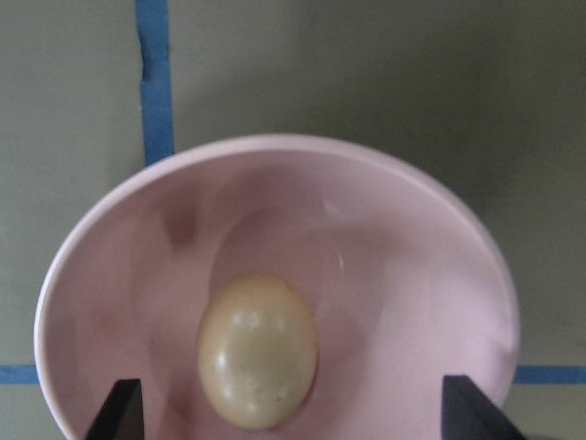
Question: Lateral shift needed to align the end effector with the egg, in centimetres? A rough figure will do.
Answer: left by 1 cm

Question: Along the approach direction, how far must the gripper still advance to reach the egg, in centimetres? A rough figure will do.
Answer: 1 cm

